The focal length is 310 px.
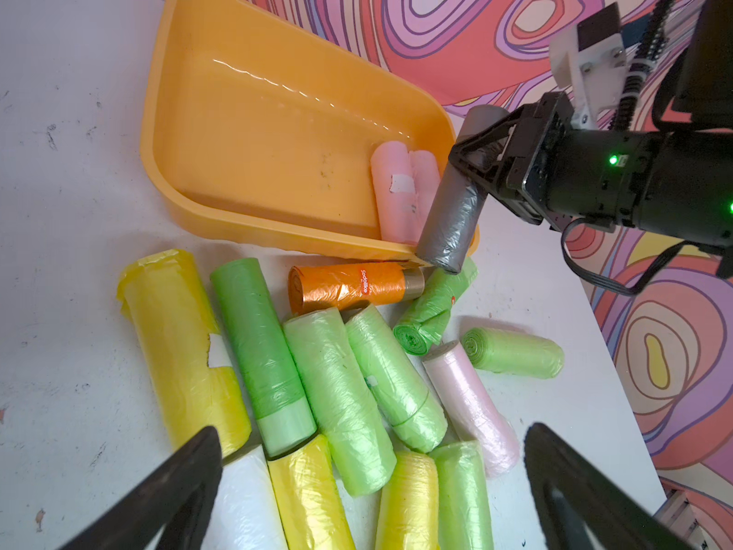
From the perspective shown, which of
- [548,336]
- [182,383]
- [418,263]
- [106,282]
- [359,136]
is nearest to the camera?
[182,383]

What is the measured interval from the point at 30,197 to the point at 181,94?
0.155 m

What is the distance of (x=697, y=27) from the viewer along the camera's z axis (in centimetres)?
15.8

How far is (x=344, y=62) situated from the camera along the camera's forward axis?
1.243 ft

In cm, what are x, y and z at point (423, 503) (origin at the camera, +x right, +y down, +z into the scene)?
(4.8, 17.9, 25.9)

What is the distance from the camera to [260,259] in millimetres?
305

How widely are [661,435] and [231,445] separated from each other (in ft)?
2.477

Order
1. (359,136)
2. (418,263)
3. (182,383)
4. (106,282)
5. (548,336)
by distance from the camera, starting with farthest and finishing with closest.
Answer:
1. (548,336)
2. (359,136)
3. (418,263)
4. (106,282)
5. (182,383)

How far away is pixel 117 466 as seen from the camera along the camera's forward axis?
0.684ft

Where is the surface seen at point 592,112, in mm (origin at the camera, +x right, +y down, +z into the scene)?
(167, -113, 224)

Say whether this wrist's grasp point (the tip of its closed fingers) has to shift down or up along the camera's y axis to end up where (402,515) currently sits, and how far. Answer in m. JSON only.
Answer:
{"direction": "down", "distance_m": 0.136}

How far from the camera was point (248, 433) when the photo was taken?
0.744 ft

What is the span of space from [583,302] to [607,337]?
0.115m

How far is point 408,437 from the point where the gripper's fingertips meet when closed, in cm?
21.4

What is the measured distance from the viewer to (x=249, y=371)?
24.1 cm

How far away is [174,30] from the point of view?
268 millimetres

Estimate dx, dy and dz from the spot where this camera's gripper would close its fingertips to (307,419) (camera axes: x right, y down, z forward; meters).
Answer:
(-0.048, 0.058, 0.149)

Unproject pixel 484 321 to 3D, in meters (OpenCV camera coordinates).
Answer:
(0.169, 0.062, 0.439)

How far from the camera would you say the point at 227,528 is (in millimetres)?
199

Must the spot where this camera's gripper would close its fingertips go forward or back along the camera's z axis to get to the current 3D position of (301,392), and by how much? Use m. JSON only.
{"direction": "forward", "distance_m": 0.156}

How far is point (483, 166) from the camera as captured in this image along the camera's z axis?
274mm

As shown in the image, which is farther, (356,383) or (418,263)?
(418,263)

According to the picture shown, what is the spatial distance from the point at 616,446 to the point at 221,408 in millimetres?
601

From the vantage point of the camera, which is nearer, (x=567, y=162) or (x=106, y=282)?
(x=567, y=162)

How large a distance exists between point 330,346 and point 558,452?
0.195 m

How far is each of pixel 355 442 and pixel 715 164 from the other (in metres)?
0.281

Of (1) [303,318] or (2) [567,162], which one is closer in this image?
(2) [567,162]
